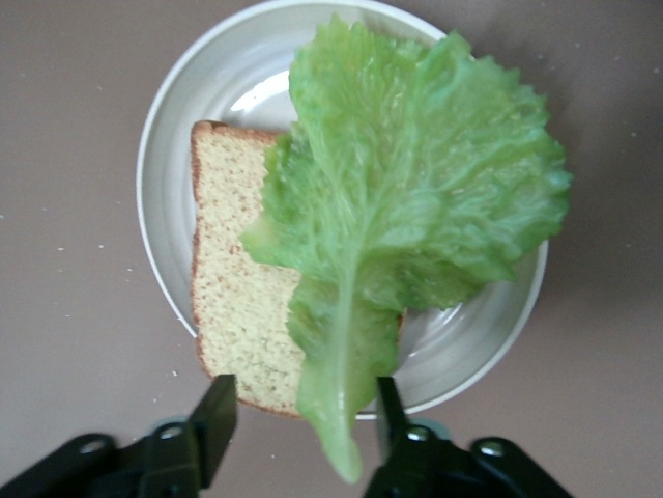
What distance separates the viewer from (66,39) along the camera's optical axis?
0.23m

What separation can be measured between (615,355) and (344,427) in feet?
0.42

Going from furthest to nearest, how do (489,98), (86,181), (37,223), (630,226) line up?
(37,223) → (86,181) → (630,226) → (489,98)

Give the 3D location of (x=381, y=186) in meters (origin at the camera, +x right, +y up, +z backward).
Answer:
(0.018, 0.025, -0.153)

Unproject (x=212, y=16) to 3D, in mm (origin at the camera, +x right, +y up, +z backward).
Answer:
(-61, 117, -198)

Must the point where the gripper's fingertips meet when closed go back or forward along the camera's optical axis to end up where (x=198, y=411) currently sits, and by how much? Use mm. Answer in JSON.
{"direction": "back", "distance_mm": 35}

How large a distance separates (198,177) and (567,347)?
0.20 meters

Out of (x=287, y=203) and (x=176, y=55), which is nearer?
(x=287, y=203)

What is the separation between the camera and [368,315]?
16.6 centimetres

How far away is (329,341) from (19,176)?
27.0 centimetres

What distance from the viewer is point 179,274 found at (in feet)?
0.76

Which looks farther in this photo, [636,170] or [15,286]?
[15,286]

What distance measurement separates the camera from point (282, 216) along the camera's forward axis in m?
0.17

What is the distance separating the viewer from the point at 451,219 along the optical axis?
0.493 ft

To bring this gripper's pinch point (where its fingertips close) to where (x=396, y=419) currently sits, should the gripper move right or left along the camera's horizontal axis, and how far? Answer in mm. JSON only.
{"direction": "right", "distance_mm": 30}

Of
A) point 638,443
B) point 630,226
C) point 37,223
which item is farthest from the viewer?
point 37,223

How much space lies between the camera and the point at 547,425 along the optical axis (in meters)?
0.21

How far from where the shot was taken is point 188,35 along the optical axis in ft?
0.68

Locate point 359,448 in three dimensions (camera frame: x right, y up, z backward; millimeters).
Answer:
(16, -127, -256)

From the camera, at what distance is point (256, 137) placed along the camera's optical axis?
186 millimetres

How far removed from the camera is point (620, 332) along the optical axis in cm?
18.0

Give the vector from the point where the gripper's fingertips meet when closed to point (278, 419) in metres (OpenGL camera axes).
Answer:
(-0.028, -0.056, -0.110)

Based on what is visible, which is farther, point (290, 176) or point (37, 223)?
point (37, 223)

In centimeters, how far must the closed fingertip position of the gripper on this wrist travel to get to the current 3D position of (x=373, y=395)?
3.3

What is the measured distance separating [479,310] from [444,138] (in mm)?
82

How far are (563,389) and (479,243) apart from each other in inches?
4.12

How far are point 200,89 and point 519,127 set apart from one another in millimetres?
143
